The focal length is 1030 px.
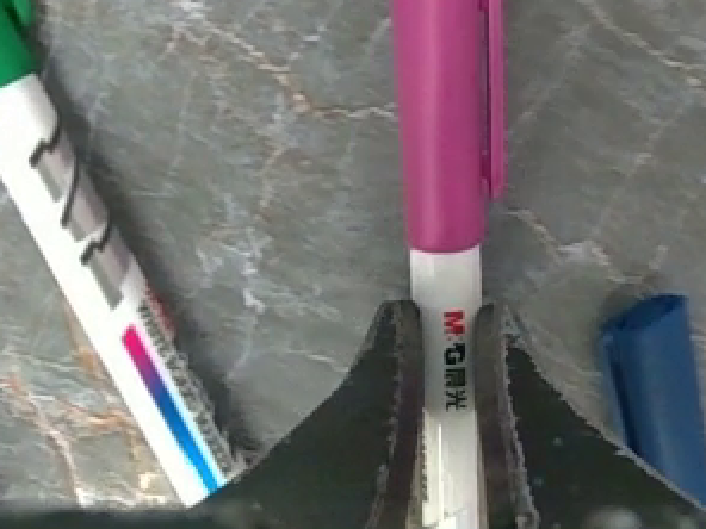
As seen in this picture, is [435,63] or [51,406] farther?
[51,406]

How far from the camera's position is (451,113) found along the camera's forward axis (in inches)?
5.28

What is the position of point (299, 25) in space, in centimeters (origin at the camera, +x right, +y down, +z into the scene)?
(-0.7, -3.4, 14.5)

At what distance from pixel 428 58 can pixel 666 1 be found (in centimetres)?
4.1

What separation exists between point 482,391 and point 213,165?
61mm

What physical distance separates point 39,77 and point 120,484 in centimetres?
6.3

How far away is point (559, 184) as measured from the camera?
154 millimetres

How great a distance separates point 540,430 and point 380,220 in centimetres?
6.4

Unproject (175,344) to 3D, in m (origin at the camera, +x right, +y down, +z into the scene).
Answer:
(-0.025, 0.011, 0.151)

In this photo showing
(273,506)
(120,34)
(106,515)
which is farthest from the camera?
(120,34)

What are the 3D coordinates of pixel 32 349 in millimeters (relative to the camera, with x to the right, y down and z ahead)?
(-46, 12, 157)

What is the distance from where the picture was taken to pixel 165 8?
143 millimetres

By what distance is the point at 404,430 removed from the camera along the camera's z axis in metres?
0.099

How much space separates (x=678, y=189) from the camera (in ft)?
0.511

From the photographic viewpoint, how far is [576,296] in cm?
16.0

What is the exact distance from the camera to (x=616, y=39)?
14.8cm

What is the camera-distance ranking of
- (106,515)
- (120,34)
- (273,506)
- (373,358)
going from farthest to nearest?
(120,34)
(373,358)
(273,506)
(106,515)

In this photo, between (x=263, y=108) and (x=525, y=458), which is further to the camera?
(x=263, y=108)

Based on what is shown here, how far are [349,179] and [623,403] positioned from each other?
5.5cm

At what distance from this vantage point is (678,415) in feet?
0.511

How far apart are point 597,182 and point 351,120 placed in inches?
1.52

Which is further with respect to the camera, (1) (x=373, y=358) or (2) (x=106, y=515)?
(1) (x=373, y=358)

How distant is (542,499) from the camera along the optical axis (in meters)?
0.080
